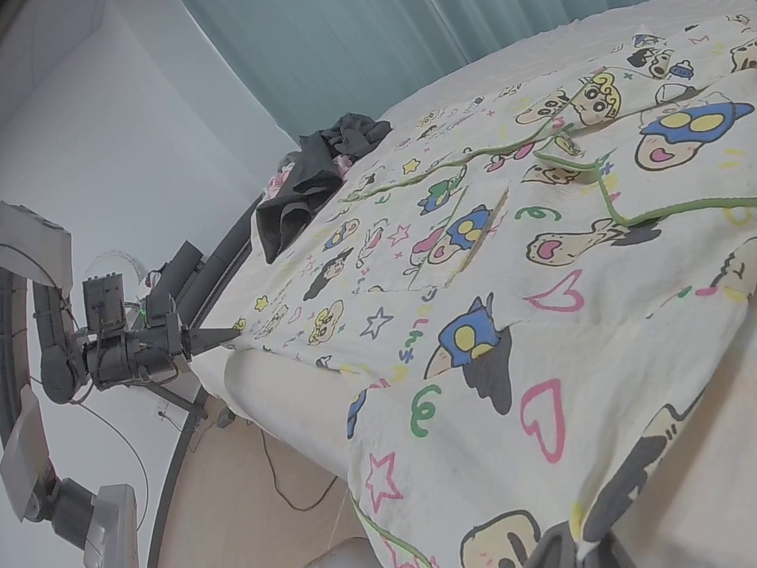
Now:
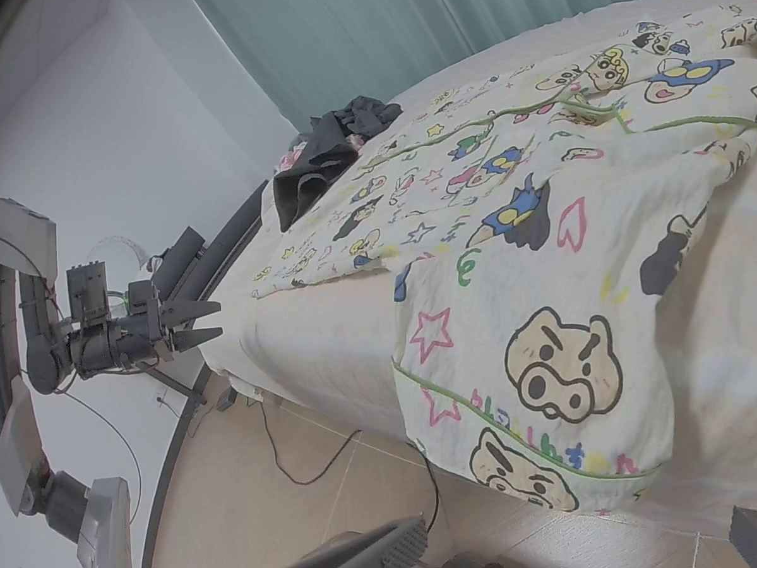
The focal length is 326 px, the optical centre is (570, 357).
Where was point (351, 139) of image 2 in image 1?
[339, 161]
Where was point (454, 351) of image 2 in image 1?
[411, 505]
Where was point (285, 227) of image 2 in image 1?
[270, 259]
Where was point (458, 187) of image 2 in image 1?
[421, 259]
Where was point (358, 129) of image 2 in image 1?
[345, 150]
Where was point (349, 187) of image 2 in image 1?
[325, 228]
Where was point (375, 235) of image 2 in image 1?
[338, 309]
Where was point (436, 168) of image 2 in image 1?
[404, 223]
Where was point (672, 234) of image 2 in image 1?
[658, 423]
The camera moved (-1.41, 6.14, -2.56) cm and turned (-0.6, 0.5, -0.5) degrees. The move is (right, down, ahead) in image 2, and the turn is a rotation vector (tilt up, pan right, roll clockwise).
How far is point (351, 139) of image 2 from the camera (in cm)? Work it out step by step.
In image 1: (339, 161)
Lens distortion: too large to triangulate
Estimated depth ≈ 61.8 cm
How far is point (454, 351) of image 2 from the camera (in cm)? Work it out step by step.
In image 1: (411, 505)
Lens distortion: too large to triangulate
Estimated depth ≈ 13.7 cm
